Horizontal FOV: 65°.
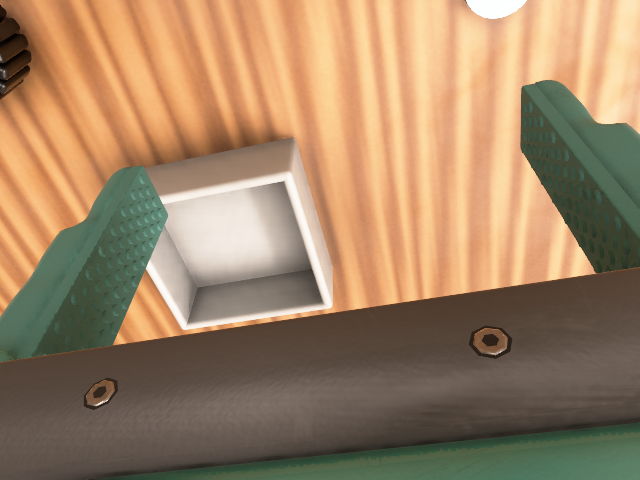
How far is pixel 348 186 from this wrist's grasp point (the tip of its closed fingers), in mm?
118

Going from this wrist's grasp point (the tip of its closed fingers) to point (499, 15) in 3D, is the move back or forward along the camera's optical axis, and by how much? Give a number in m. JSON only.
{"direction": "forward", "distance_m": 0.053}

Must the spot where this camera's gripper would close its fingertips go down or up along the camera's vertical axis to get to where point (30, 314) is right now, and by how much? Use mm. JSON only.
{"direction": "down", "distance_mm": 41}

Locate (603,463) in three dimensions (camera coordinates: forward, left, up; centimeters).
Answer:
(4.5, -2.6, -2.0)

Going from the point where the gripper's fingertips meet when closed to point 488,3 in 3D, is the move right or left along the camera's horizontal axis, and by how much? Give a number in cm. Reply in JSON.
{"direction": "right", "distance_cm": 6.5}

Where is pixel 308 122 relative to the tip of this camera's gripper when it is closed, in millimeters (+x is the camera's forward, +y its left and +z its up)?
(95, 8, 32)

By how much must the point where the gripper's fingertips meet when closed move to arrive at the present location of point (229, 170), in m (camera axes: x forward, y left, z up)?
(0.086, 0.045, 0.008)

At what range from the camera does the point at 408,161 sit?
25.8 centimetres

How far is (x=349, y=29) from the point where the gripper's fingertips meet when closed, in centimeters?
9.5

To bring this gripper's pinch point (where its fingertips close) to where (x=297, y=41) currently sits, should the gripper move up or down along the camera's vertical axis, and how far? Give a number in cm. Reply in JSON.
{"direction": "up", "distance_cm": 6.2}

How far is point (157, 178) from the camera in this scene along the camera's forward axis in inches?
9.77

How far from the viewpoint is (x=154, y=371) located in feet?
0.222

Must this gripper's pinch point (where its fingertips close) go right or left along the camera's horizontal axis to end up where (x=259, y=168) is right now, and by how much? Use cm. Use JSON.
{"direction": "left", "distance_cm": 3.0}

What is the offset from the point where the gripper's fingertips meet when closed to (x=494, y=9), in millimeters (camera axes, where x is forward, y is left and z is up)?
(52, -68, 68)

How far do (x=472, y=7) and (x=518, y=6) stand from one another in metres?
0.018

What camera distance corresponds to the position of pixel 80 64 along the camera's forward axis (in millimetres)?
230

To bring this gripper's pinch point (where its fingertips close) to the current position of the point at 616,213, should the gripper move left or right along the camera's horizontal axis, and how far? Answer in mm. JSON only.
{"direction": "right", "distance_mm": 51}

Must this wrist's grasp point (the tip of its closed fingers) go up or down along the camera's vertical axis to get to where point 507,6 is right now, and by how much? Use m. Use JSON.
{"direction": "up", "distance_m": 0.069}
